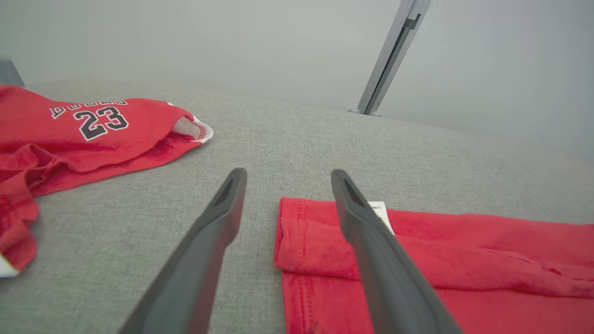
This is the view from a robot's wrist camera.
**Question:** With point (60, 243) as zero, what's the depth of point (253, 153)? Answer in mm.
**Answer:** About 96 millimeters.

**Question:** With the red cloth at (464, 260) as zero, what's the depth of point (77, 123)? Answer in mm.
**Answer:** About 33 millimeters.

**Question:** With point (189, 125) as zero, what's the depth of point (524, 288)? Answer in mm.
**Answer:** About -67 millimeters.

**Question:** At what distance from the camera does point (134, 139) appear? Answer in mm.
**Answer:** I'd say 201 millimeters.

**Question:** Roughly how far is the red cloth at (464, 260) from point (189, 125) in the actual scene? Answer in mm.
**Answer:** About 253 millimeters apart.

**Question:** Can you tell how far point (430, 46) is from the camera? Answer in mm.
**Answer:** Depth: 566 millimeters.

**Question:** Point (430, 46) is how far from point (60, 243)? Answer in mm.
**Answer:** My estimate is 737 millimeters.

